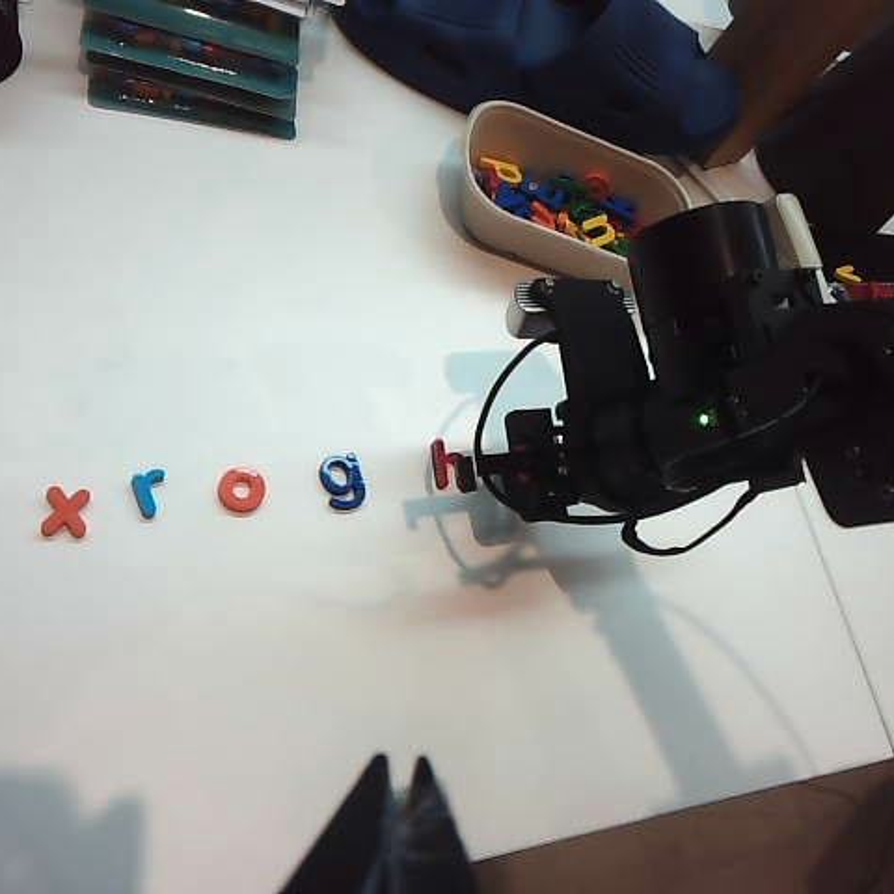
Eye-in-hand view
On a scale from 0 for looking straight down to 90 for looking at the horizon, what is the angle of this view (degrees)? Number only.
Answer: 34
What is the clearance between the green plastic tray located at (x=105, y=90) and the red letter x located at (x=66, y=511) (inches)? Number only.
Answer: 10.4
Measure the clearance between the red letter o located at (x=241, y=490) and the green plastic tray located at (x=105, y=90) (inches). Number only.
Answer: 9.8
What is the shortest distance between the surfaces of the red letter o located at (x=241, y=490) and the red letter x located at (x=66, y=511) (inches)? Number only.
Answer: 2.5
